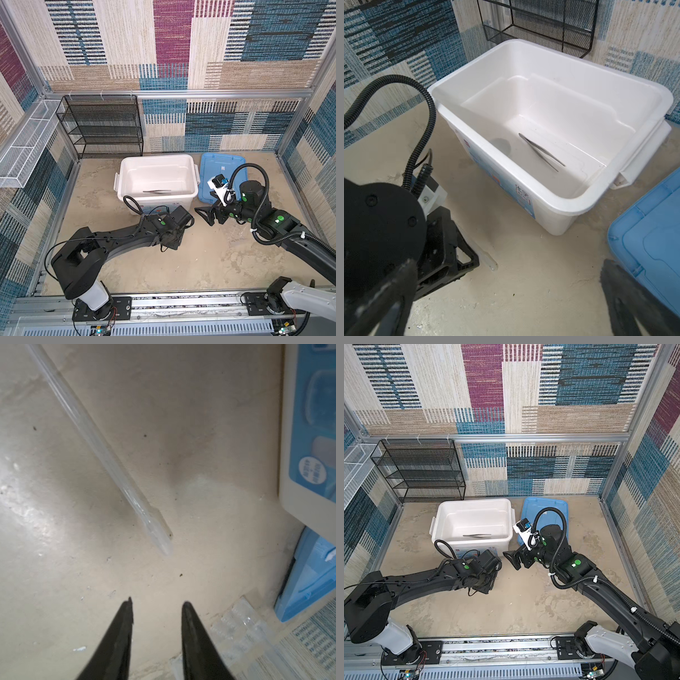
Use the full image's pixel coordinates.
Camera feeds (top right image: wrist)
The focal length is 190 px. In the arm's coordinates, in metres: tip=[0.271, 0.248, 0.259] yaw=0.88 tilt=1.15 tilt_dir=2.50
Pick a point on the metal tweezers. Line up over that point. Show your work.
Metal tweezers: at (542, 153)
Where the gripper would land: (528, 309)
Offset right in the picture ≈ 0.053 m
Offset up in the picture ≈ 0.273 m
Picture right, in the arm's axes = (cos(yaw), sin(yaw)) = (cos(0.88), sin(0.88)) = (0.637, 0.771)
Picture up, in the arm's axes = (-sin(yaw), cos(yaw)) = (-0.771, 0.637)
Move = offset right × picture right + offset up × picture up = 0.053 × (0.637, 0.771) + 0.273 × (-0.771, 0.637) = (-0.177, 0.215) m
New position = tip + move = (0.271, 0.248) + (-0.177, 0.215) = (0.094, 0.463) m
Length of the move = √((-0.177)² + 0.215²) = 0.278 m
Lined up before moving (within 0.02 m)? 0.278 ≥ 0.02, so no
